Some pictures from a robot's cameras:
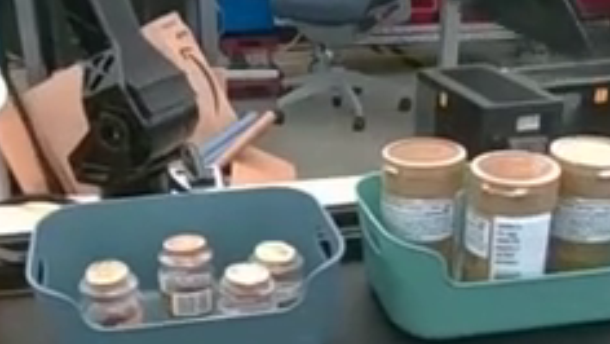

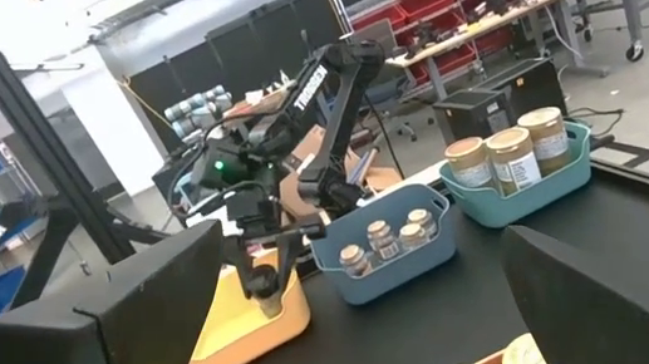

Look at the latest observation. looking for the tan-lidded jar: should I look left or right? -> Right.
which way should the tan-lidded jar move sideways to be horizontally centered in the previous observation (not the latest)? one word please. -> Left.
